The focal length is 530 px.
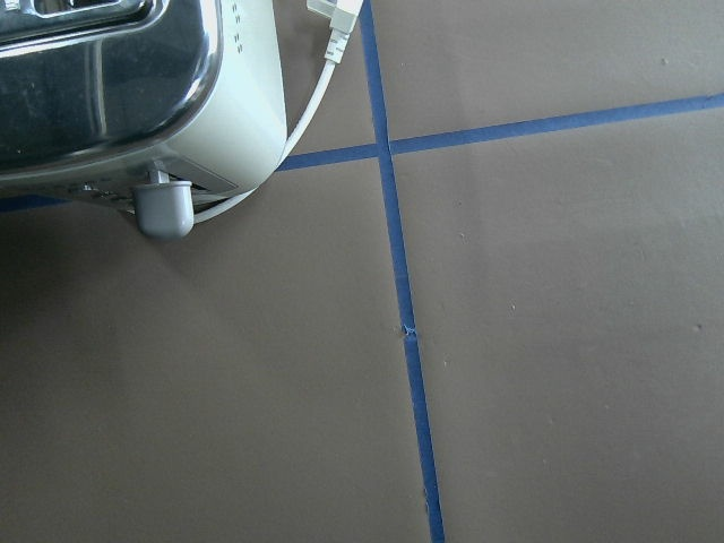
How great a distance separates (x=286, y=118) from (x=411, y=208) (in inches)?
4.25

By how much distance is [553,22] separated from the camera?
0.367 m

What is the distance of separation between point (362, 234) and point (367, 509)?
19.5 centimetres

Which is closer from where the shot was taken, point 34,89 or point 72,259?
point 34,89

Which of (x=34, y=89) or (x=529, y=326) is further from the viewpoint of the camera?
(x=529, y=326)

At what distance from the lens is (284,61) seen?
36.9 centimetres

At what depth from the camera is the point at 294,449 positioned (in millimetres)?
375

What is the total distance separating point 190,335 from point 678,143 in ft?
1.209

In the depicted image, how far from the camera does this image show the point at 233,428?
0.375 metres

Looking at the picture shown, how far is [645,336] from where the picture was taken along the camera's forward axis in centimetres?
36.8

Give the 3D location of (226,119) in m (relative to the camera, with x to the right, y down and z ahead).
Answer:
(-0.060, -0.069, 0.233)

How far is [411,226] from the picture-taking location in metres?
0.371

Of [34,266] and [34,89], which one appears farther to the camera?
[34,266]

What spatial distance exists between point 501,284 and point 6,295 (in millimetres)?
354

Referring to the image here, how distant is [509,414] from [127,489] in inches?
10.95

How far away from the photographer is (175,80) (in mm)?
197

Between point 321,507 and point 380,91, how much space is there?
29.8 centimetres

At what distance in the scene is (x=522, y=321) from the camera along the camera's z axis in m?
0.370

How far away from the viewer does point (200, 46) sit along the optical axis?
19.6 cm

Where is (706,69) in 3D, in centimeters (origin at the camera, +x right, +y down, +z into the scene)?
(24.0, -14.3, 36.5)

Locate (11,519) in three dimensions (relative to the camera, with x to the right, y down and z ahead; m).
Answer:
(-0.254, 0.178, 0.378)
